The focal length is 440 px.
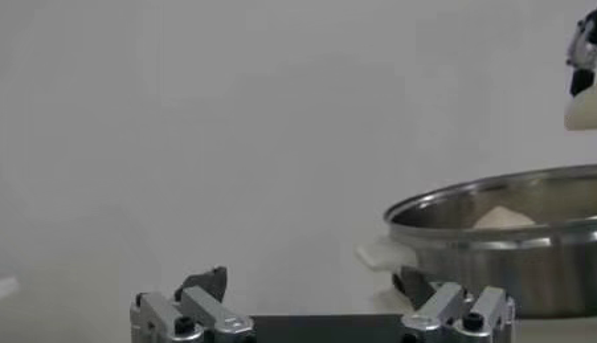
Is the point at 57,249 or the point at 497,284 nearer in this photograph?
the point at 497,284

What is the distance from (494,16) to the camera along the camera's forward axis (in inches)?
28.75

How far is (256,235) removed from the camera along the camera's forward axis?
28.87 inches

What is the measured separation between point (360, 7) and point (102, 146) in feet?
1.592

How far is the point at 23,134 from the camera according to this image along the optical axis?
706 mm

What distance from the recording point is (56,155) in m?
0.711

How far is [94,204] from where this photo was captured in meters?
0.718

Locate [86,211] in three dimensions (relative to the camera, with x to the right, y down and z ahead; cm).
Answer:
(-35.4, 6.6, 71.8)

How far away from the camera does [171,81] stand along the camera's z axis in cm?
71.3

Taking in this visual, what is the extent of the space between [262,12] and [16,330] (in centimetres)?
67.7

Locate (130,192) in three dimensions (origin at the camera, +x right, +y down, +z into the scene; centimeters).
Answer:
(-28.1, 3.5, 72.0)

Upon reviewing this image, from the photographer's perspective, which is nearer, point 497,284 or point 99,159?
point 497,284

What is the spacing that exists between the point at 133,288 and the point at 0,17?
0.493 meters

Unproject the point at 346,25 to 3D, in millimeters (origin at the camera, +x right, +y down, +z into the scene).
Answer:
(79, -241, 721)

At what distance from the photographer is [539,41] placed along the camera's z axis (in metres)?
0.734

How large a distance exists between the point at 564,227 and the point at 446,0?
0.523m

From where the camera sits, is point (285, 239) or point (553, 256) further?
point (285, 239)

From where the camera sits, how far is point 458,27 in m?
0.729

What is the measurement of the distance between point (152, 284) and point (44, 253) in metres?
0.188

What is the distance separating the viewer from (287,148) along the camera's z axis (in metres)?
0.727

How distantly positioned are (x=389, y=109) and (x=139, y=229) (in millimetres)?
465
